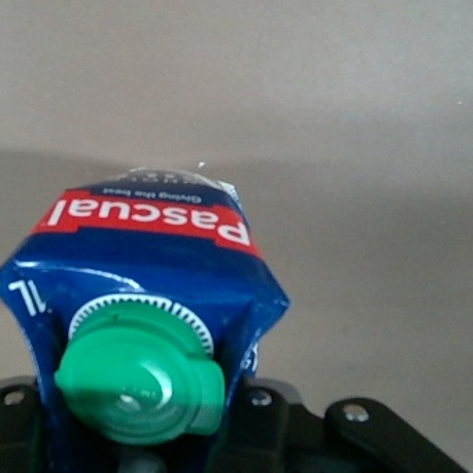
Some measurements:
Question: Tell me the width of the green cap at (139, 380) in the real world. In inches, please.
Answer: About 1.3 in, judging by the image.

